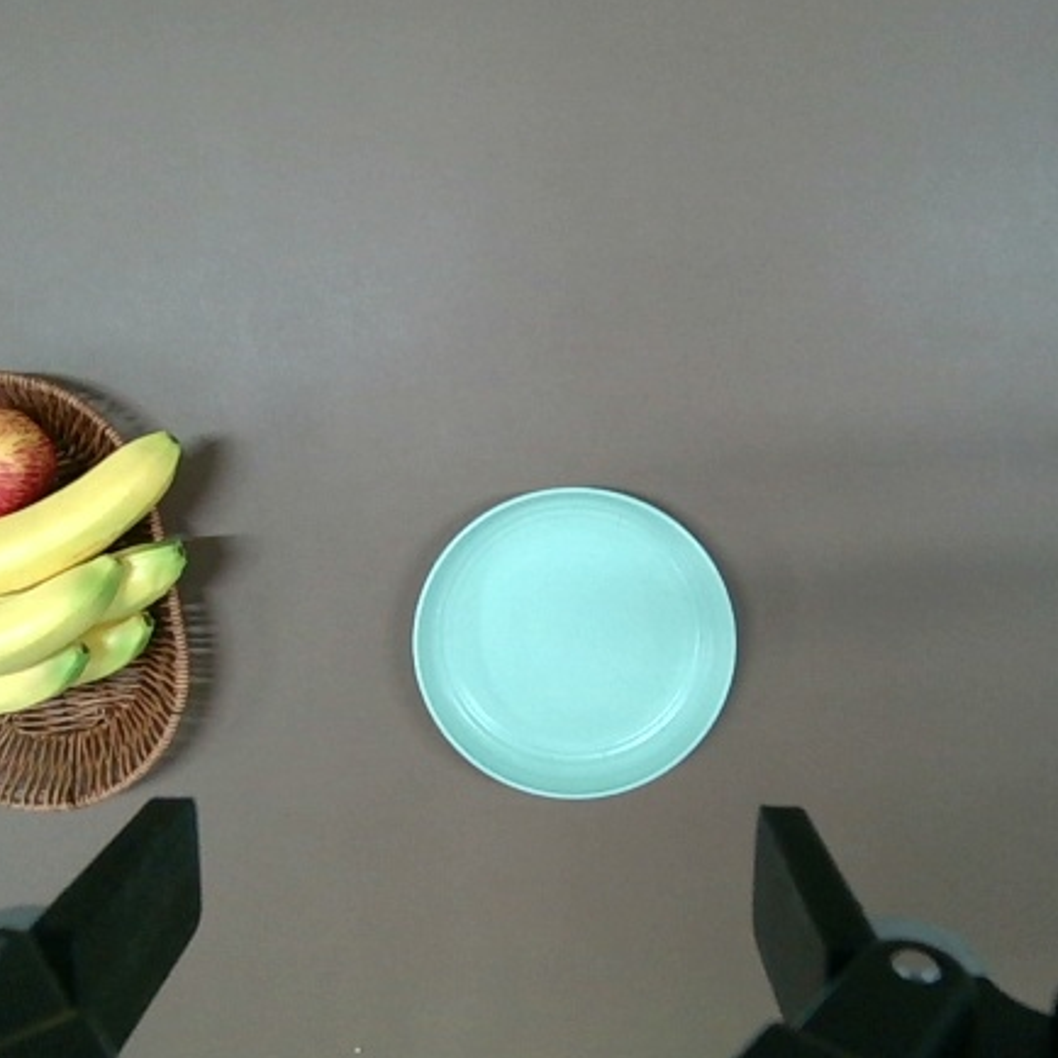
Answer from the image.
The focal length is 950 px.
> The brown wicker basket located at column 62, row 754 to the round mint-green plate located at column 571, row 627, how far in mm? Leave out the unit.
343
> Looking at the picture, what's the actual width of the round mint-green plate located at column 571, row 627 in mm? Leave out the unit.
198
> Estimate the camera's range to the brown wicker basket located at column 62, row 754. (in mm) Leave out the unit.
614
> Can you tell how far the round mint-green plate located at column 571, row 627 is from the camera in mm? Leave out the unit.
602
